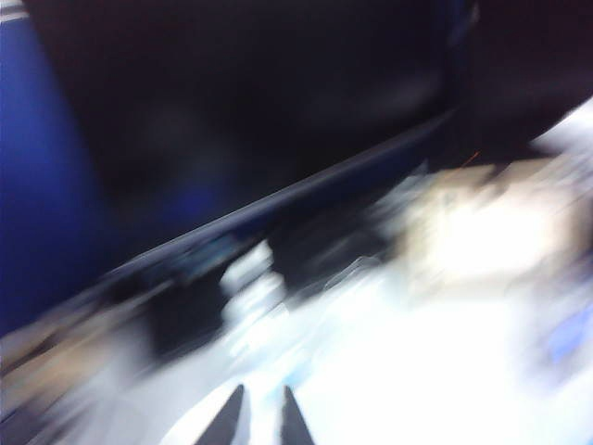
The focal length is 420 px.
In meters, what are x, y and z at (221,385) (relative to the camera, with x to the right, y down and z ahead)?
(-0.103, 0.201, 0.526)

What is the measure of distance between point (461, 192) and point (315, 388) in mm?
316

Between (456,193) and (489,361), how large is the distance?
21.5 centimetres

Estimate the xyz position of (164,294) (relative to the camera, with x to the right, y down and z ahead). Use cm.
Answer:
(-21.5, 10.8, 64.7)

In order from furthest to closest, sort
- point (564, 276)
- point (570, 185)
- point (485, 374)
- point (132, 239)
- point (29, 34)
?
point (570, 185)
point (564, 276)
point (132, 239)
point (485, 374)
point (29, 34)

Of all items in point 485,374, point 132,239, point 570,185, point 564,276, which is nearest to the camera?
point 485,374

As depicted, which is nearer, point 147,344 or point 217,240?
point 147,344

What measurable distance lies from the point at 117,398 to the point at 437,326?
1.383 ft

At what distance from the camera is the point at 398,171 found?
95.1cm

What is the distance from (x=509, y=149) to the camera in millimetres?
832

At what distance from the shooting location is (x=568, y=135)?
0.707 meters

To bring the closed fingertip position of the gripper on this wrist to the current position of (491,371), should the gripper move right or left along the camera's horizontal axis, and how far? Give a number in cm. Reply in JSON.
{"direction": "right", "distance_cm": 22.4}

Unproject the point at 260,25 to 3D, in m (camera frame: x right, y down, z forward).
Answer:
(-0.056, -0.253, 0.540)

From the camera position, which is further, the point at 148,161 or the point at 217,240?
the point at 217,240

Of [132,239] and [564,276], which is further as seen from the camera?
[564,276]

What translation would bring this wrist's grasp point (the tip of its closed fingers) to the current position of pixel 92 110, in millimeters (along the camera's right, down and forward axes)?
(-221, -160, 364)

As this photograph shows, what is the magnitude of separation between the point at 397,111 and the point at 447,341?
15.89 inches

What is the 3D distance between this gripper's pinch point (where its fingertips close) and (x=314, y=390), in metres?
0.434

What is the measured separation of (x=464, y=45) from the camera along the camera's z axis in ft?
2.364

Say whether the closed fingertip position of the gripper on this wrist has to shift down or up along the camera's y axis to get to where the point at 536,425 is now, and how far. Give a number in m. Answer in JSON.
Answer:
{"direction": "down", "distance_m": 0.163}

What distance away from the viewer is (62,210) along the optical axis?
2.185ft

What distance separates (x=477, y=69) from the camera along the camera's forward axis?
29.22 inches

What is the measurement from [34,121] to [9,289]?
0.268 m

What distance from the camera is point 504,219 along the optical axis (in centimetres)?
55.8

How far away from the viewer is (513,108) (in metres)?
0.790

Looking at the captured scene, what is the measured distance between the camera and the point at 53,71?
1.398 ft

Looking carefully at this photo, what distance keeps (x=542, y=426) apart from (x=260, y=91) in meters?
0.506
